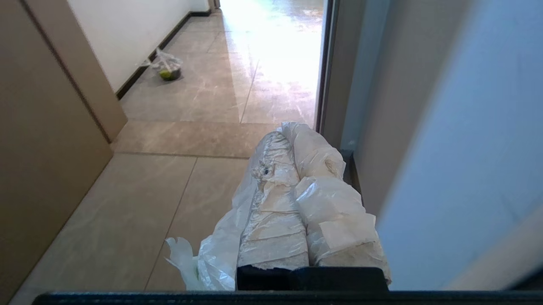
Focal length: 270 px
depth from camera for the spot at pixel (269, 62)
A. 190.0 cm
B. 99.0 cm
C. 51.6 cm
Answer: A
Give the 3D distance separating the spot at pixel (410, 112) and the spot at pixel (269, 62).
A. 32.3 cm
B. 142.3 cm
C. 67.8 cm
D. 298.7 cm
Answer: B
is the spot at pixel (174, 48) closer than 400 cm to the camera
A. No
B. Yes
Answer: B
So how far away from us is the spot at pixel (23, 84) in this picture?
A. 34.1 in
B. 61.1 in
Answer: A
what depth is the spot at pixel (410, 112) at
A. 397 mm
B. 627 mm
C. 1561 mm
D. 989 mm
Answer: B
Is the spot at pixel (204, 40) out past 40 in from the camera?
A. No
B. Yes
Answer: B
